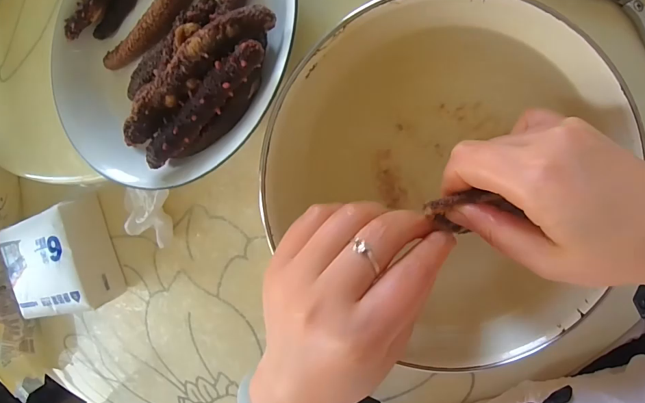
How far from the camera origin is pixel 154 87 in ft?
0.701

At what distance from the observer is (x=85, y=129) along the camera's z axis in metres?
0.254

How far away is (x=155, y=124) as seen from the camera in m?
0.220

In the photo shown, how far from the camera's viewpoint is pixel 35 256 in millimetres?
309

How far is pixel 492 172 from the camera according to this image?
16.7 cm

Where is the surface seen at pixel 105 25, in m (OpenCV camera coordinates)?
(-0.158, -0.121, 0.249)

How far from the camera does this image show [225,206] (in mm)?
317

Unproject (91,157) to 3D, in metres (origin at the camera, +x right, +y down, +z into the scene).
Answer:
(-0.156, -0.029, 0.249)

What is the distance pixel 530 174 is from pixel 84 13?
0.283 metres

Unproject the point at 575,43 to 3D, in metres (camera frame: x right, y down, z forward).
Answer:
(0.124, -0.081, 0.172)

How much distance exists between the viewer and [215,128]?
0.764ft

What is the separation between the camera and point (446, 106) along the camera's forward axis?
0.255 m

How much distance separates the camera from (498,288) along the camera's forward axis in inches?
9.93
